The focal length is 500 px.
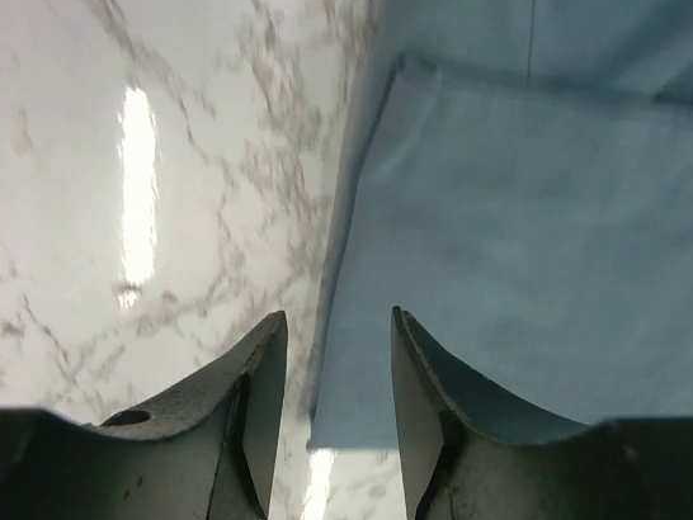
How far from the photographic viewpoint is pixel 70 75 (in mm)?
209

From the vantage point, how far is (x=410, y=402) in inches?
4.18

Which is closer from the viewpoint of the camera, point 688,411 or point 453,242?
point 453,242

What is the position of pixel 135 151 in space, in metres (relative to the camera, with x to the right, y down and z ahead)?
(-0.096, -0.050, 0.225)

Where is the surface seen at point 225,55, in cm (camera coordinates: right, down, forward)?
(-5.3, -9.0, 21.6)

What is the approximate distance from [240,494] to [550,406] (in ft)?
0.961

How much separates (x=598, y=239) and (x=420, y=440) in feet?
0.738

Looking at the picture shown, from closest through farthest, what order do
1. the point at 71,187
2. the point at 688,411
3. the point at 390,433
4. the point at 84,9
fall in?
the point at 84,9 < the point at 71,187 < the point at 390,433 < the point at 688,411

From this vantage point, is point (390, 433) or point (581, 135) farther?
point (390, 433)

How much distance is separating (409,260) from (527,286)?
0.073 m

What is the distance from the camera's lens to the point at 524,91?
23.5cm

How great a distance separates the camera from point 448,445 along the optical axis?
69mm

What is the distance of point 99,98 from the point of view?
8.43 inches

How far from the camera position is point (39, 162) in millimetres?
220

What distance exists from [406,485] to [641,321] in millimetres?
262

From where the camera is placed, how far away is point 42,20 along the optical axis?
200mm

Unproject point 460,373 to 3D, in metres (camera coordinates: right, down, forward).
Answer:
(0.022, 0.022, 0.096)

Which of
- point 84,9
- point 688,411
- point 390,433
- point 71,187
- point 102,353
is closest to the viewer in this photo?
point 84,9

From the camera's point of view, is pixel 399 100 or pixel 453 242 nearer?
pixel 399 100

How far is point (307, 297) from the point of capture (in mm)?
270

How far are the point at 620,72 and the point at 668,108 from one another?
1.19 inches

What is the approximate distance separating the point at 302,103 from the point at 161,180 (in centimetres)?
7.5

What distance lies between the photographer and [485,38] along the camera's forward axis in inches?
9.00
